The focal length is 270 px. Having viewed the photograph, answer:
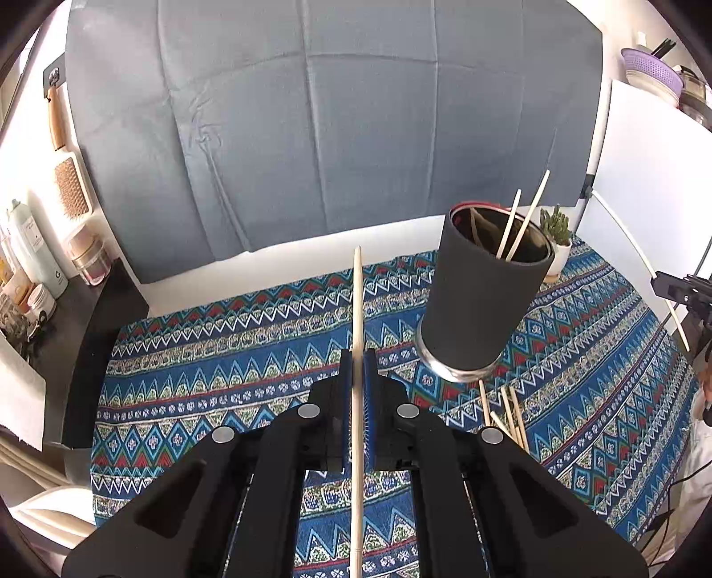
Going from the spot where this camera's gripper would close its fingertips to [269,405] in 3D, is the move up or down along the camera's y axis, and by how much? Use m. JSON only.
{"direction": "down", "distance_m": 0.088}

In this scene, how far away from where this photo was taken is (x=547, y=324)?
32.9 cm

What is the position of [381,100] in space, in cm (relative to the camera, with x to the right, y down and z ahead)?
(4.0, -28.4, 33.9)

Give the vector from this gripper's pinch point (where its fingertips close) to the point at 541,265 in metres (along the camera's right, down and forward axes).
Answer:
(0.146, -0.054, 0.047)

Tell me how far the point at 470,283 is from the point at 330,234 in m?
0.32

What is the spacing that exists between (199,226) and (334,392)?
41.3cm

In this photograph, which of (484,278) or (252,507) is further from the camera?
(484,278)

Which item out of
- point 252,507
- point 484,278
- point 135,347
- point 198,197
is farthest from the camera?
point 198,197

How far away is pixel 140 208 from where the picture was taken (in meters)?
0.33

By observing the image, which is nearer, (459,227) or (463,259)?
(463,259)

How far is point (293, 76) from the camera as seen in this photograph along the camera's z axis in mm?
282

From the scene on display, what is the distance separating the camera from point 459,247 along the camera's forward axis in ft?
0.66

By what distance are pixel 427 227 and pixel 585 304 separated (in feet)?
1.14

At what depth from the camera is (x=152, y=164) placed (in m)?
0.29

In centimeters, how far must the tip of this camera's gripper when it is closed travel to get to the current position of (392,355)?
19.0

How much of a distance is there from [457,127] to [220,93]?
0.39 metres

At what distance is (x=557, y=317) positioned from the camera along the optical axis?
1.107 feet

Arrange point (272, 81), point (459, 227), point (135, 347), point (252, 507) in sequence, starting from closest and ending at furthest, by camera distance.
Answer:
1. point (252, 507)
2. point (459, 227)
3. point (272, 81)
4. point (135, 347)

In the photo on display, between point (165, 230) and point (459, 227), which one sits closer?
point (459, 227)

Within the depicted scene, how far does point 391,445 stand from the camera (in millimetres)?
68

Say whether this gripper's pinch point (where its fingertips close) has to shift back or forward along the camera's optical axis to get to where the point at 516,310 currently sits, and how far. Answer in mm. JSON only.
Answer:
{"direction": "forward", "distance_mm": 81}

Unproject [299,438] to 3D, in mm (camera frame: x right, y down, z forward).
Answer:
(-16, 42, 68)

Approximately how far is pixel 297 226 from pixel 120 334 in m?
0.36

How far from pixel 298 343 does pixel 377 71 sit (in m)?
0.40

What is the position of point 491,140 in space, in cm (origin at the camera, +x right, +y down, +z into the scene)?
(26.5, -29.0, 42.8)

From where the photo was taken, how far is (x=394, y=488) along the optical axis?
201 millimetres

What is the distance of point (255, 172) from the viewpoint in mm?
364
